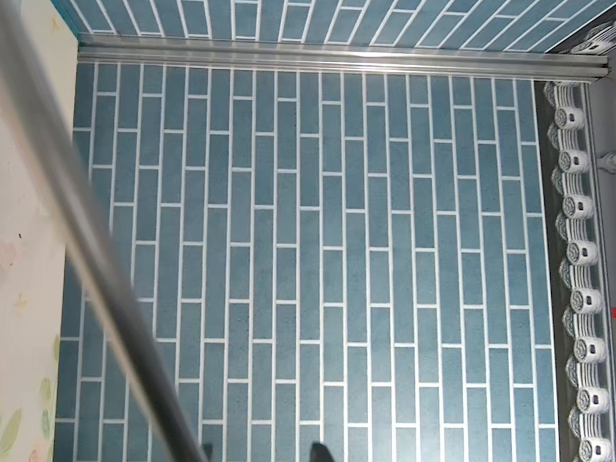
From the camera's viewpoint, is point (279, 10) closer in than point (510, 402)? yes
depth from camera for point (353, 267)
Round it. 70 cm
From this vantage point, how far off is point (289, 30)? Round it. 66 cm
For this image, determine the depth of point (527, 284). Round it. 75 cm
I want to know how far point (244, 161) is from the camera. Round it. 69 cm
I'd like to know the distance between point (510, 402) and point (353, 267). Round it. 35 cm
